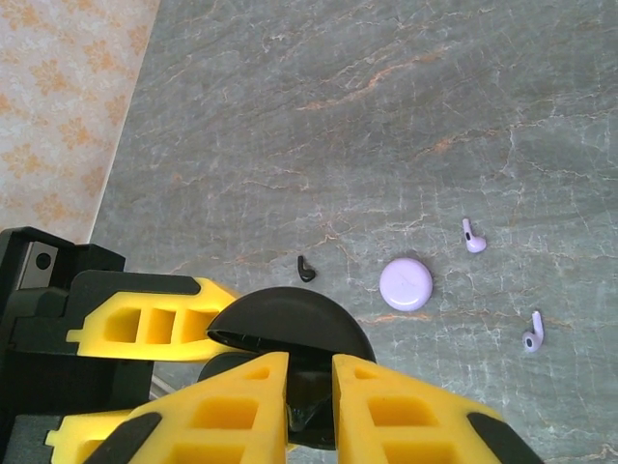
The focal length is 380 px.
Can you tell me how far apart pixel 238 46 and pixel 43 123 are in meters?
0.362

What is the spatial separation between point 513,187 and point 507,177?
10 mm

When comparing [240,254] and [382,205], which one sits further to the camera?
[240,254]

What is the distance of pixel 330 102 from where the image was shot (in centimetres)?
44.6

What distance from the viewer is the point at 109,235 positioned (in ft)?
2.032

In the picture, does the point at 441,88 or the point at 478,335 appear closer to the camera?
the point at 478,335

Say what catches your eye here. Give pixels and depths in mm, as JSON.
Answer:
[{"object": "round lavender disc", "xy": [406, 282], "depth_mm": 349}, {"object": "grey worktop", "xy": [291, 97], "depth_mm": 477}]

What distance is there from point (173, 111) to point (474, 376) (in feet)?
1.785

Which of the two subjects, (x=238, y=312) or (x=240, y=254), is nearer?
(x=238, y=312)

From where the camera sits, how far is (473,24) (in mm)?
377

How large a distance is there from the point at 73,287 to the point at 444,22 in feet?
1.377

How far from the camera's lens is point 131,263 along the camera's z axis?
0.579 m

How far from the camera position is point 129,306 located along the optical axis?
0.116 metres

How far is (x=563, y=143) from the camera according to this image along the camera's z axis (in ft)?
1.053

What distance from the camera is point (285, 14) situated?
1.658 feet

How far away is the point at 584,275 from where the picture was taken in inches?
11.77

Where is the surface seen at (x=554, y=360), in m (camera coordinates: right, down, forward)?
(0.194, 0.105, 0.300)

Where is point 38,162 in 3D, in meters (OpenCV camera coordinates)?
(-0.462, -0.111, 0.629)
